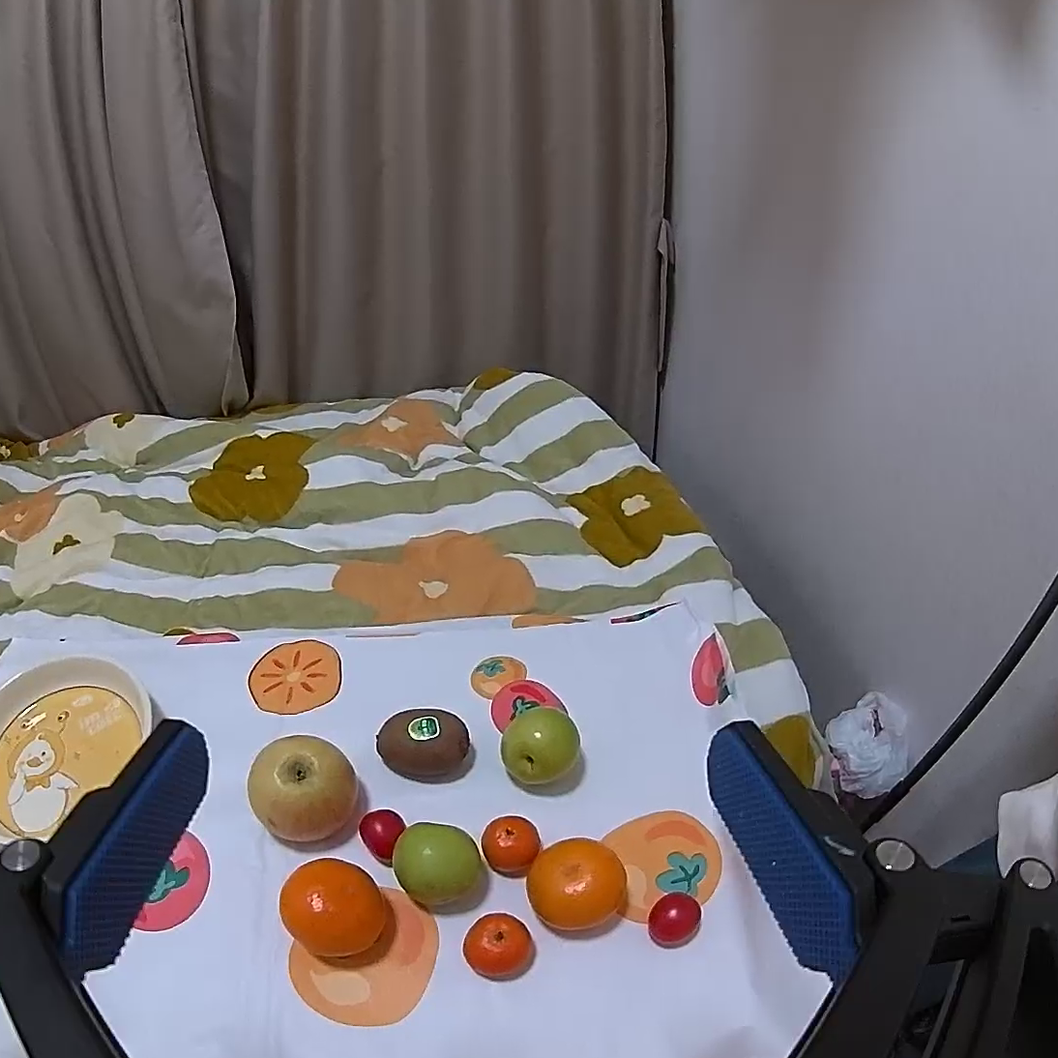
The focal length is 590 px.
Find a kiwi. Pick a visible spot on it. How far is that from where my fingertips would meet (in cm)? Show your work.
Where the fingertips would meet: pixel (457, 721), depth ≈ 12.9 cm
Kiwi: pixel (416, 741), depth ≈ 38.9 cm
Forward = object depth − fingertip depth = 38.9 − 12.9 = 26.0 cm
Right of the fingertips ≈ -2.6 cm
Down from the fingertips ≈ 8.8 cm
Total distance = √(forward² + right² + down²) = √(26.0² + (-2.6)² + 8.8²) = 27.6 cm
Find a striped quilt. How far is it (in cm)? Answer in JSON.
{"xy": [502, 496], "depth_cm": 96.3}
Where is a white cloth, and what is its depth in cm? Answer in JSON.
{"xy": [615, 1029], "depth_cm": 24.8}
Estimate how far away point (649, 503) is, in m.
0.943
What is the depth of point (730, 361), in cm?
108.9
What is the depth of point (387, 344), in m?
1.395
